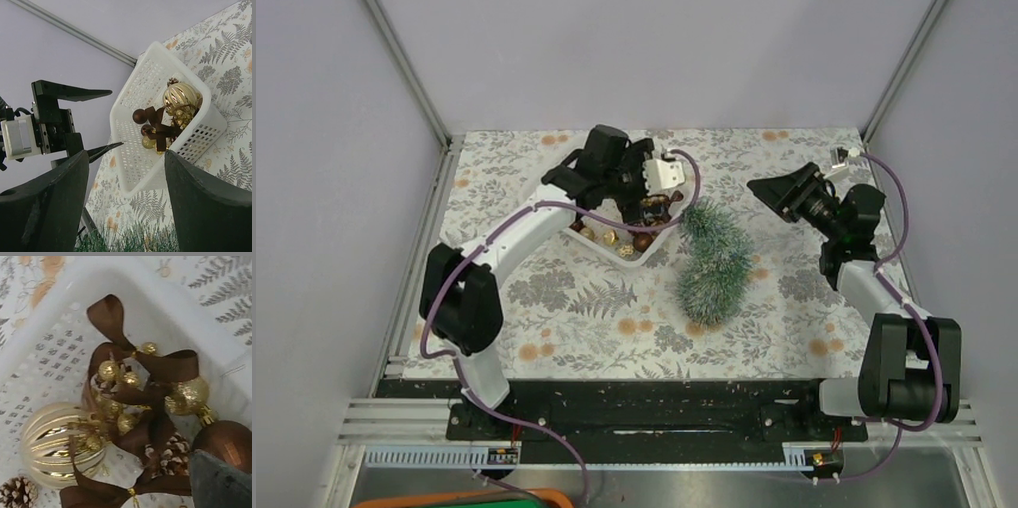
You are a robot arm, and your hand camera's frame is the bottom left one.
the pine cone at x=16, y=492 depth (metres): 0.346
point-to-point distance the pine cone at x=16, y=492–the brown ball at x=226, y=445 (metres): 0.208
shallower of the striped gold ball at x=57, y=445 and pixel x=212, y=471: pixel x=212, y=471
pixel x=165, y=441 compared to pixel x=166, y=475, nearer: pixel x=165, y=441
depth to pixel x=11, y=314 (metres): 0.403
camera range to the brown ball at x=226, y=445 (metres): 0.261
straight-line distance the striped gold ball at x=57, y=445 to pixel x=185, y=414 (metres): 0.104
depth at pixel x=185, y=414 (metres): 0.293
